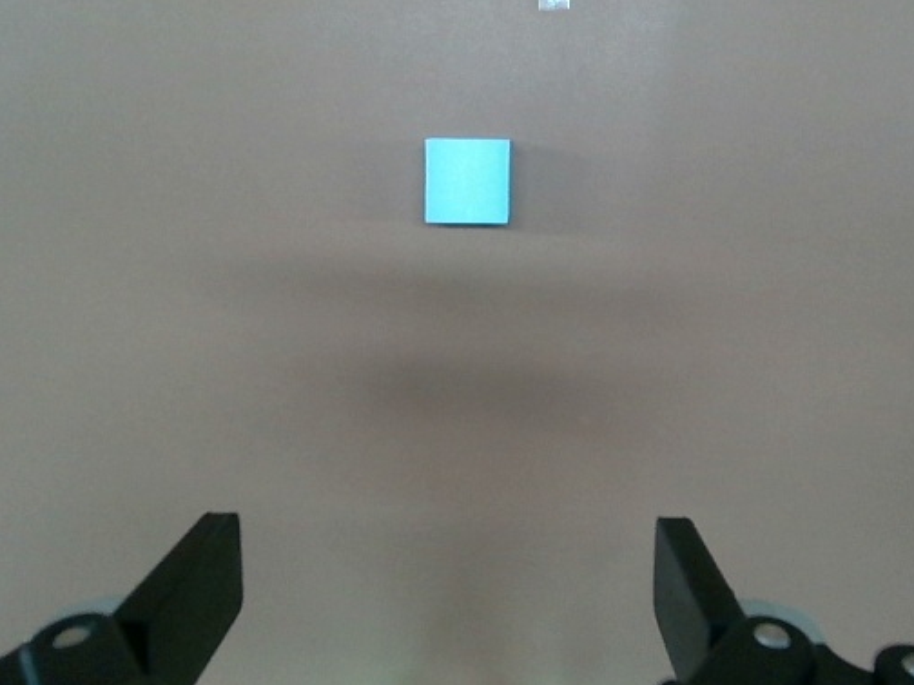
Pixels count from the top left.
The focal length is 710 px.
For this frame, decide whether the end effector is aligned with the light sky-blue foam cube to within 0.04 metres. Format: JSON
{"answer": false}

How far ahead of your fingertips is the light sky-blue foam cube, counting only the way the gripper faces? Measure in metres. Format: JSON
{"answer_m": 0.351}

